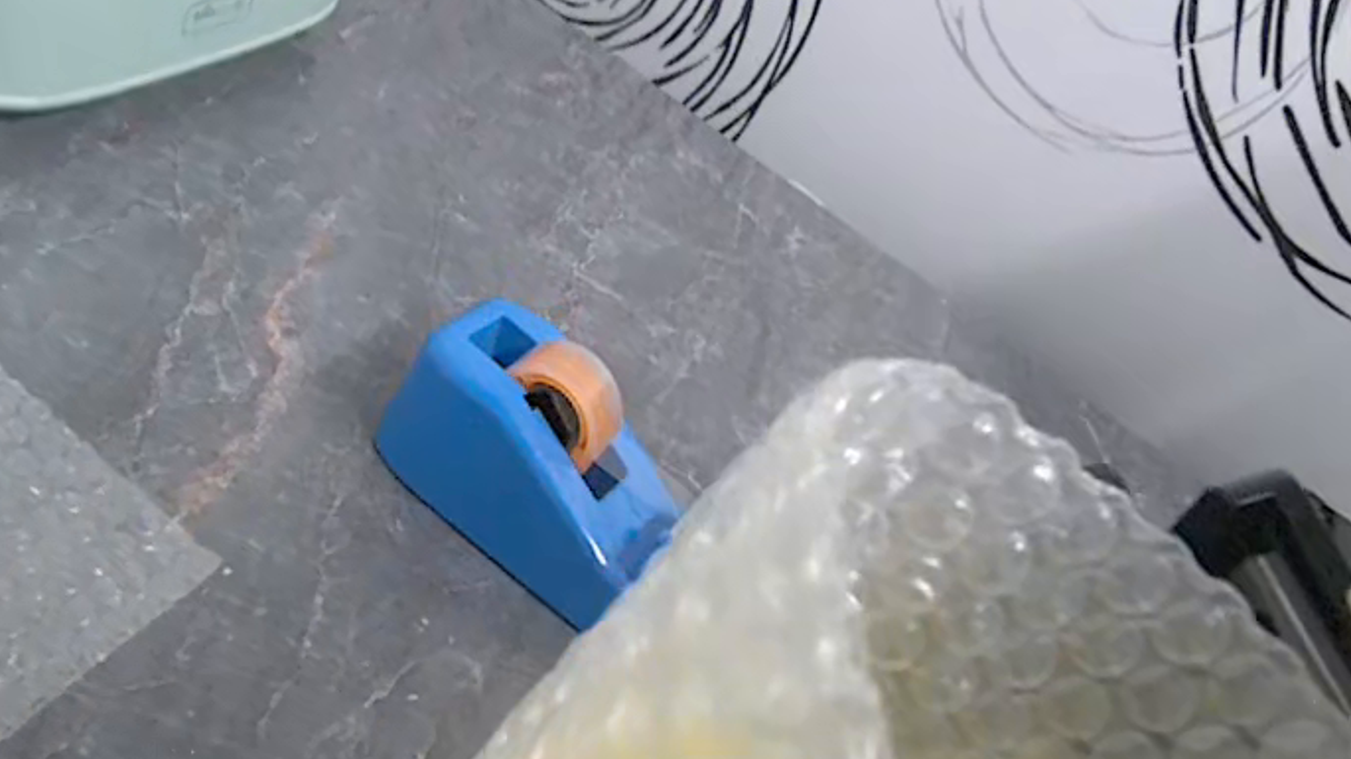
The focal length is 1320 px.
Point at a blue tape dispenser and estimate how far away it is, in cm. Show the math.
Location: (499, 428)
Edge pixels: (466, 535), (606, 370)
Apparent size = √((606 - 466)² + (535 - 370)²) = 216 px
Physical size ≈ 6.9 cm
Depth = focal length × physical size / apparent size = 1320 × 6.9 / 216 = 42.2 cm
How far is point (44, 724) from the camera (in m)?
0.335
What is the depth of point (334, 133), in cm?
56.3
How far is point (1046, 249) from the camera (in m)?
0.728
